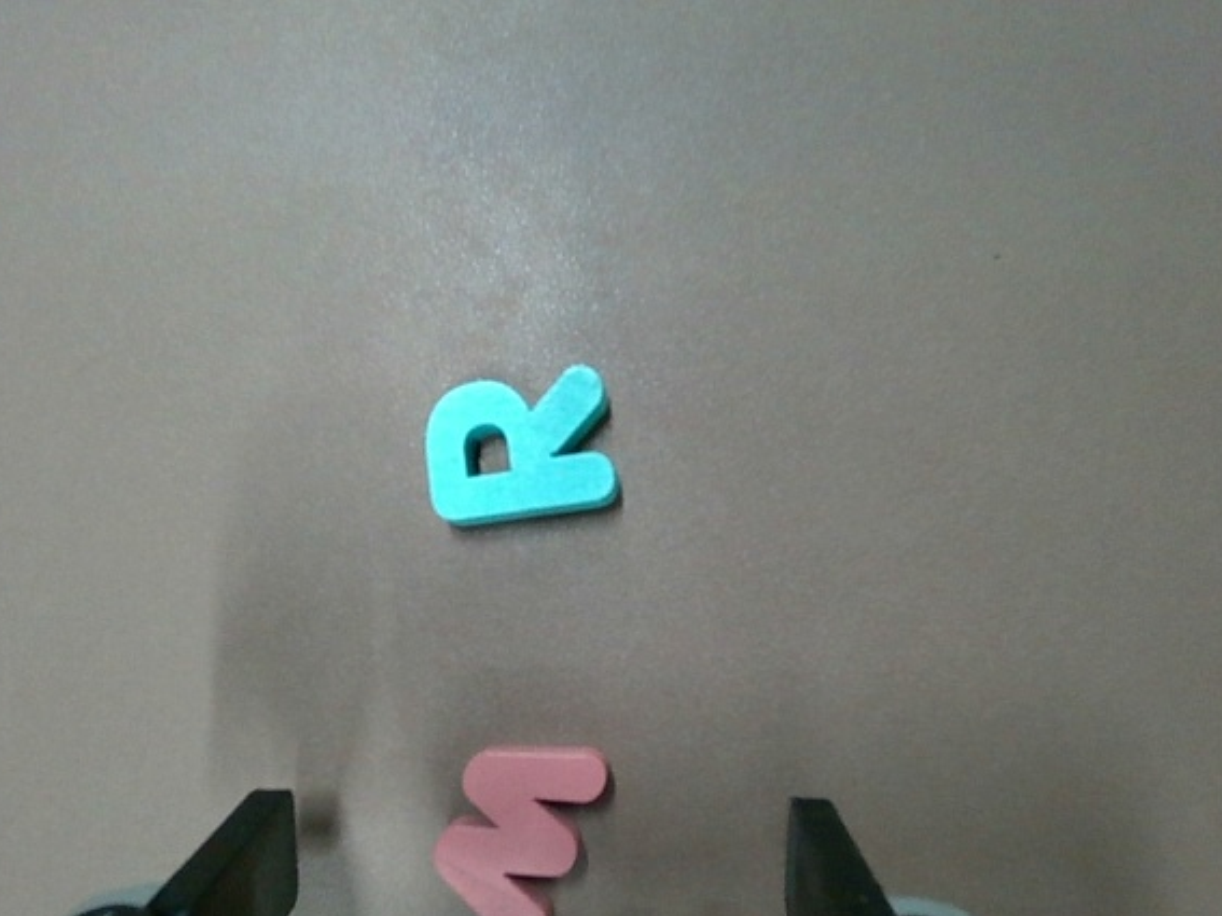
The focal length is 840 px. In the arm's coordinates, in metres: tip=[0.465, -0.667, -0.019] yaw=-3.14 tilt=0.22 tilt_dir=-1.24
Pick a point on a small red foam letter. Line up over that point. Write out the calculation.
Small red foam letter: pixel (485, 861)
Where the gripper would land: (542, 840)
Offset right in the image ≈ -0.008 m
Offset up in the image ≈ 0.001 m
Image right, in the arm's axes = (cos(yaw), sin(yaw)) = (cos(-3.14), sin(-3.14)) = (-1.000, -0.002)
Image up, in the arm's axes = (-sin(yaw), cos(yaw)) = (0.002, -1.000)
Move = offset right × image right + offset up × image up = -0.008 × (-1.000, -0.002) + 0.001 × (0.002, -1.000) = (0.008, -0.001) m
New position = tip + move = (0.465, -0.667) + (0.008, -0.001) = (0.473, -0.668) m
Length of the move = √(0.008² + (-0.001)²) = 0.008 m
Lined up before the move (within 0.02 m)? 0.008 < 0.02, so yes
